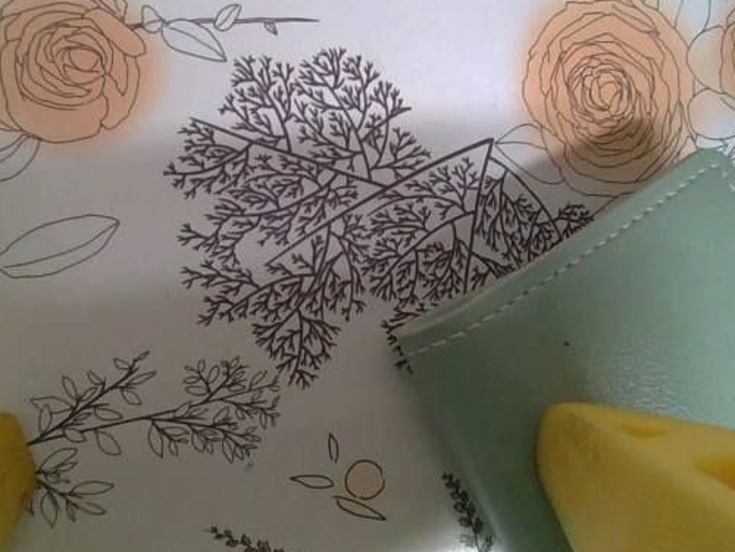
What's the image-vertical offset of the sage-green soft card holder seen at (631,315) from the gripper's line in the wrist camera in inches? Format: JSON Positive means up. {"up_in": 0.6}
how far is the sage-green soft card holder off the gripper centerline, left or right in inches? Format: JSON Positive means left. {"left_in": -2.2}
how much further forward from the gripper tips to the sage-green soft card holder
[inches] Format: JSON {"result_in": 0.4}
